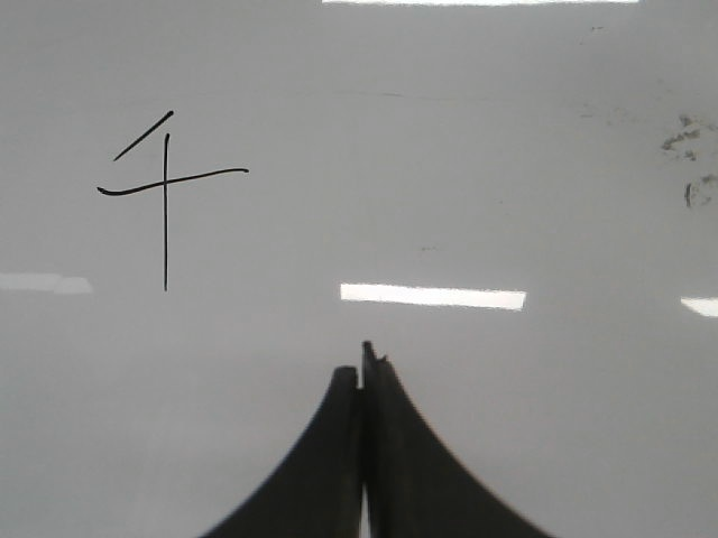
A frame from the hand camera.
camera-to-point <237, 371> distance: 33.2 cm.
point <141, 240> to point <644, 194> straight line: 30.8 cm.
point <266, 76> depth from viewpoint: 35.6 cm.
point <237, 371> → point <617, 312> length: 22.7 cm.
